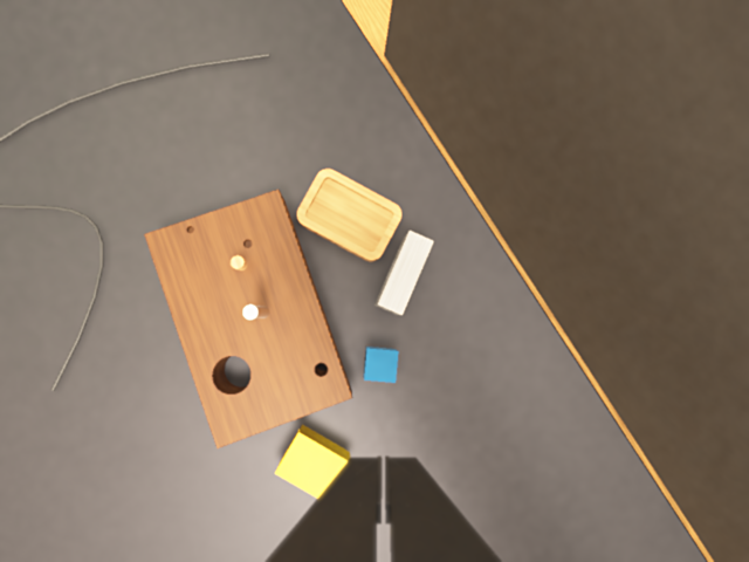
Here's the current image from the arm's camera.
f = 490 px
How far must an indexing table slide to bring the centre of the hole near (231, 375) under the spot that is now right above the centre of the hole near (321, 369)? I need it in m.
0.071
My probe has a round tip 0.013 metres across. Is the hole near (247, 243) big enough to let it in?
no
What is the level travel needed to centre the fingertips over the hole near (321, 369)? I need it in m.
0.030
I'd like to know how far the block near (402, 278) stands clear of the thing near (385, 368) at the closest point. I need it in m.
0.030
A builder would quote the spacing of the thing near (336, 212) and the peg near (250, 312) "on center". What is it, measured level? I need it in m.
0.110
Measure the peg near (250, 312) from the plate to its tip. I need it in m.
0.054
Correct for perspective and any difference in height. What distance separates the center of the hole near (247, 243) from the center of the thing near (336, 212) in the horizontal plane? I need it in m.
0.088
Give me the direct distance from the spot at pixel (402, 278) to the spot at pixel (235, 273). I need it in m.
0.134
